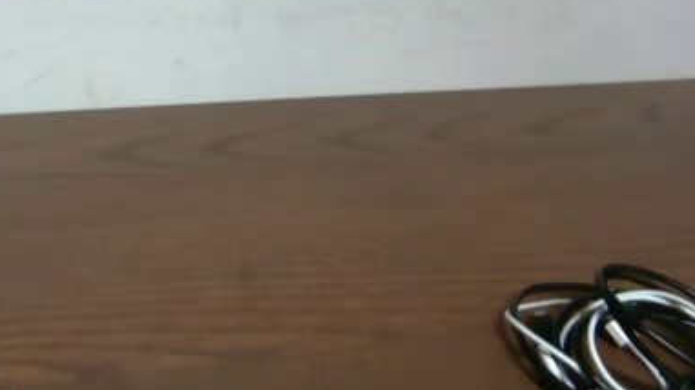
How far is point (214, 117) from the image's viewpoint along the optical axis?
1.868 ft

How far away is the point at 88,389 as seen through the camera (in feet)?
0.934

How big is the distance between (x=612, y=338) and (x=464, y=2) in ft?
1.296

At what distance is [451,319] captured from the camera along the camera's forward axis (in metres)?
0.352

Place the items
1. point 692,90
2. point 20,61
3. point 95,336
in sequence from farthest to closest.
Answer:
point 692,90 > point 20,61 > point 95,336

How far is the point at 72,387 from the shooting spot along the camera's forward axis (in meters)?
0.284

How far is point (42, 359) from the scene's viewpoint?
0.297 m

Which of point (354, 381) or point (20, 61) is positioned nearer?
point (354, 381)

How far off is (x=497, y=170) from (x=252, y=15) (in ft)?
0.883

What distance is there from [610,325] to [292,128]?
328 mm

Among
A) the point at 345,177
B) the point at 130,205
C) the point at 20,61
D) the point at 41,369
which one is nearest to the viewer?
the point at 41,369

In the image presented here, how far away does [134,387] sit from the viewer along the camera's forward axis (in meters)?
0.287

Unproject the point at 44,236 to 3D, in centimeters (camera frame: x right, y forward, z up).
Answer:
(-20.9, 38.9, -2.8)

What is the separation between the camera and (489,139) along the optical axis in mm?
567

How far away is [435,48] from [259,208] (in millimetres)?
301

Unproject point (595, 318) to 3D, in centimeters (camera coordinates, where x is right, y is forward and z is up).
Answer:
(12.9, 32.0, -6.5)

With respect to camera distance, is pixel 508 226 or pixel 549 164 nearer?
pixel 508 226

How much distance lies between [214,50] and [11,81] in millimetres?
194

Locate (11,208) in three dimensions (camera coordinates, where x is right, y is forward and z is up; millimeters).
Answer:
(-247, 414, -10)

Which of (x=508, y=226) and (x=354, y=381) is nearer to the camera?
(x=354, y=381)

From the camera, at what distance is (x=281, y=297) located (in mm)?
355

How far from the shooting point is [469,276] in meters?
0.388

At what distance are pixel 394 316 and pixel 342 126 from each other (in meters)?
0.262
